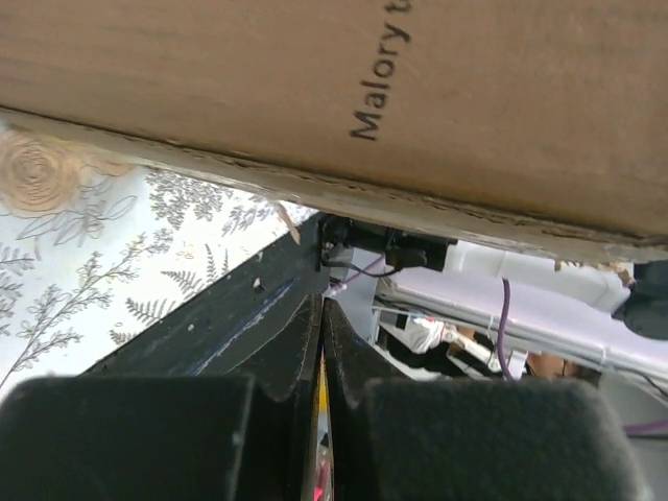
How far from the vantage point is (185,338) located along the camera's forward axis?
303mm

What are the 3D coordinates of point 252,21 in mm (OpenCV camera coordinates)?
(-17, -54, 93)

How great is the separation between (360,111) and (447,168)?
23 mm

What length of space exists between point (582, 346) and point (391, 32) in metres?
0.83

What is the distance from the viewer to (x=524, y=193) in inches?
3.36

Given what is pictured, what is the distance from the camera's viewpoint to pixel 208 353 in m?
0.34

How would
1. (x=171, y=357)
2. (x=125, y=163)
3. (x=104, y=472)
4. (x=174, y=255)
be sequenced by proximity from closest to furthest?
(x=104, y=472)
(x=125, y=163)
(x=174, y=255)
(x=171, y=357)

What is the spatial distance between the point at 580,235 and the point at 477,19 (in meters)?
0.05

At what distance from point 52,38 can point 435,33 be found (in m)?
0.11

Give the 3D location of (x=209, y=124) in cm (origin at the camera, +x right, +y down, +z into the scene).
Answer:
(-3.0, -3.4, 10.6)

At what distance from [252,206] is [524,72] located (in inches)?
11.04

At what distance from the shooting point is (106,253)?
0.22 metres

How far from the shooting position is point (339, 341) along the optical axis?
0.10 meters

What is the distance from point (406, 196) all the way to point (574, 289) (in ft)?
1.49

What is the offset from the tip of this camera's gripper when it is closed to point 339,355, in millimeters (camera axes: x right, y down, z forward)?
(4, 4, -61)

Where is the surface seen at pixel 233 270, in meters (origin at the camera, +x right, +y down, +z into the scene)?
(-0.077, 0.014, 0.342)

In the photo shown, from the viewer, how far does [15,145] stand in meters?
0.16

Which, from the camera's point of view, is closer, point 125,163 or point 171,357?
point 125,163

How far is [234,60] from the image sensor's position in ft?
0.32

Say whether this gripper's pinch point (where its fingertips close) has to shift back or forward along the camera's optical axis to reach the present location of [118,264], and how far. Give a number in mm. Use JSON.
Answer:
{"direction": "forward", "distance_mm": 78}

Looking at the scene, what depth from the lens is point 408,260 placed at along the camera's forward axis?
1.664ft

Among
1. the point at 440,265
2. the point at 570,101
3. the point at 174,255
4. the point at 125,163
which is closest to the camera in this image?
the point at 570,101

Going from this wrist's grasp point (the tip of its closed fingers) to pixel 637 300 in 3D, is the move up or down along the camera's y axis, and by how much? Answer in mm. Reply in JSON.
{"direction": "down", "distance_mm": 30}

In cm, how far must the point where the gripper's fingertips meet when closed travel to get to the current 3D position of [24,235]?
13.5

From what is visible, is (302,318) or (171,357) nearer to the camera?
(302,318)

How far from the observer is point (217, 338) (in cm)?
34.5
